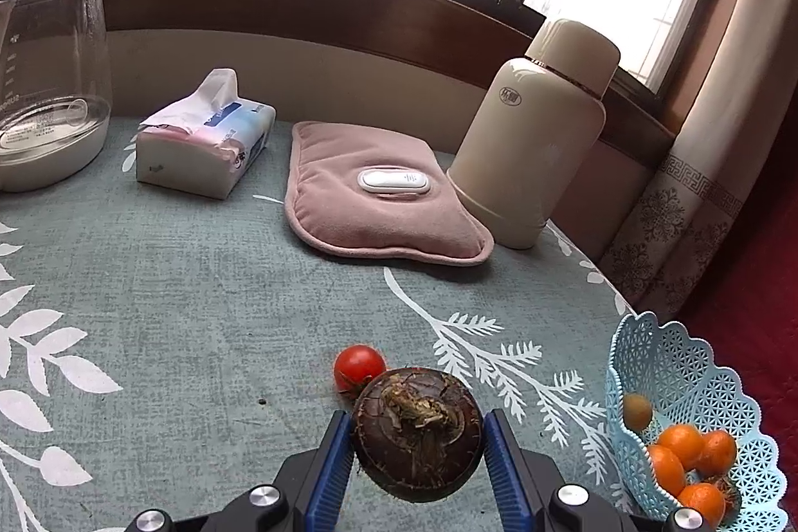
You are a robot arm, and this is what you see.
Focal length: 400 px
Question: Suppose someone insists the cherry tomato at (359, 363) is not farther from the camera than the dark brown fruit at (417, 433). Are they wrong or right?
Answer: wrong

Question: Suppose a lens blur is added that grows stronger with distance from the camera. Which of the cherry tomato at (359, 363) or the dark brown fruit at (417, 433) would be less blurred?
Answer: the dark brown fruit

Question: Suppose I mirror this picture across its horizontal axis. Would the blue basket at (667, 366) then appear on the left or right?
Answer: right

